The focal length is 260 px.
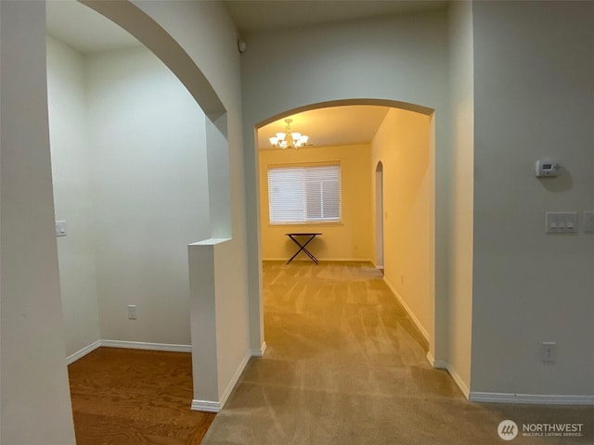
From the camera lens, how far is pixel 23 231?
2.26 ft

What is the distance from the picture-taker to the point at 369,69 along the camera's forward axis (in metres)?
2.07

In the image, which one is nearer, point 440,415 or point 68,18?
point 440,415

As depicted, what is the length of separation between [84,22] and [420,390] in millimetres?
3679

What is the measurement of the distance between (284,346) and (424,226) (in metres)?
1.75

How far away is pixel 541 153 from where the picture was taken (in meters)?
1.62

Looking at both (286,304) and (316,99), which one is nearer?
(316,99)

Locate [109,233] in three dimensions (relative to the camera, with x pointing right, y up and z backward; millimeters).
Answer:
(-1777, -101, -2516)

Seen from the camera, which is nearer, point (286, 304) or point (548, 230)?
point (548, 230)

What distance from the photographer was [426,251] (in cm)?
246

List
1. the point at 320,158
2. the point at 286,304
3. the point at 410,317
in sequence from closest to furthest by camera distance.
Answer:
1. the point at 410,317
2. the point at 286,304
3. the point at 320,158

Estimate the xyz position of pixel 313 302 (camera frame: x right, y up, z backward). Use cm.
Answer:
(22, -110, -363)

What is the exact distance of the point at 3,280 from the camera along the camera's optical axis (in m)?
0.64

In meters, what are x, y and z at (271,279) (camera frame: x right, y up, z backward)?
(-0.47, -1.06, -4.92)

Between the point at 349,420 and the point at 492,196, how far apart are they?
5.34ft

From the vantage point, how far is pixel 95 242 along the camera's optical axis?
2.53 m

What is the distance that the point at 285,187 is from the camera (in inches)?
259

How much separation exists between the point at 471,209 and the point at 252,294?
1760 mm

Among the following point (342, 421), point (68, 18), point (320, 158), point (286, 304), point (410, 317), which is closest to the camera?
point (342, 421)

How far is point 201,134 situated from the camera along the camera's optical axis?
2.32m

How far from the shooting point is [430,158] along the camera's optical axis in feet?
7.03

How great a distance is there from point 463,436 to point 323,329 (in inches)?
58.8

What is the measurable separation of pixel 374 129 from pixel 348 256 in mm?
2956
